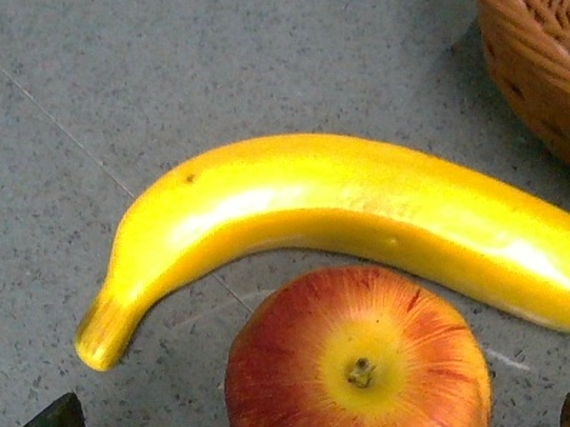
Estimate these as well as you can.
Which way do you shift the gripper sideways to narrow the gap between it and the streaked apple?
Right.
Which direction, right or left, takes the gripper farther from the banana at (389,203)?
Left.
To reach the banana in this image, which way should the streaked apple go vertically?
Up.
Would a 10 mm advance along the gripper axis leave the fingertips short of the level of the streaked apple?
Yep.
